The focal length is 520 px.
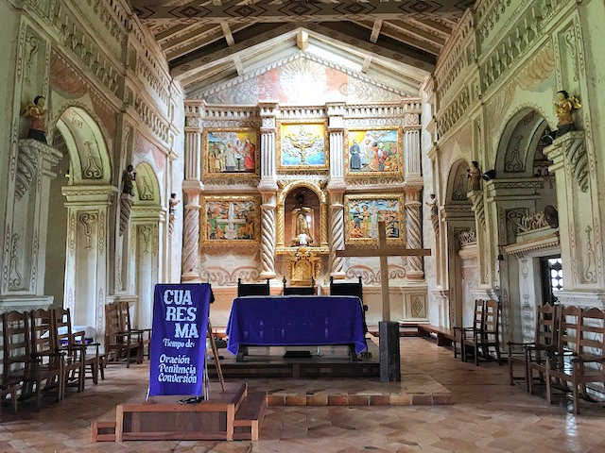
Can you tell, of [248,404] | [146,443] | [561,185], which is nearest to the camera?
[146,443]

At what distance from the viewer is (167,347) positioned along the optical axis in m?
4.21

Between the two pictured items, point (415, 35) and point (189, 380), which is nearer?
point (189, 380)

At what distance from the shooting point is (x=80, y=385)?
19.2ft

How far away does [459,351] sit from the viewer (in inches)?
352

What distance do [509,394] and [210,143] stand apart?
32.1 ft

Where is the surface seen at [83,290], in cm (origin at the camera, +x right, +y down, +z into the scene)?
(-342, 100, 806)

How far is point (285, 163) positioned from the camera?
13.1 m

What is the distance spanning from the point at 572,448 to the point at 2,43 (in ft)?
20.8

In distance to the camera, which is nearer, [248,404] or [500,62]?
[248,404]

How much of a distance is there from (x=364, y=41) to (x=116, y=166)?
20.6ft

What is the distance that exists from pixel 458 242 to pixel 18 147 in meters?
7.97

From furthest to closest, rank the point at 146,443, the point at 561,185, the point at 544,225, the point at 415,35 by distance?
the point at 415,35, the point at 544,225, the point at 561,185, the point at 146,443

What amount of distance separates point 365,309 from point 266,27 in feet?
25.6

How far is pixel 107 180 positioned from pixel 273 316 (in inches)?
151

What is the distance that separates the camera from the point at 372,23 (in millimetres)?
11141

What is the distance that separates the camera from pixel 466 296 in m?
10.2

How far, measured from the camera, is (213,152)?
43.3 ft

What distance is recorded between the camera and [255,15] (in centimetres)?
932

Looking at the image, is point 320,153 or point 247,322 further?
point 320,153

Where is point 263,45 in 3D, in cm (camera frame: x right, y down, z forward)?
(-94, -435, 1240)

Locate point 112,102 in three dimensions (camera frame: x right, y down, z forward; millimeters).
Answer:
(-3126, -2040, 8461)

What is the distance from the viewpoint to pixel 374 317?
12.5 meters
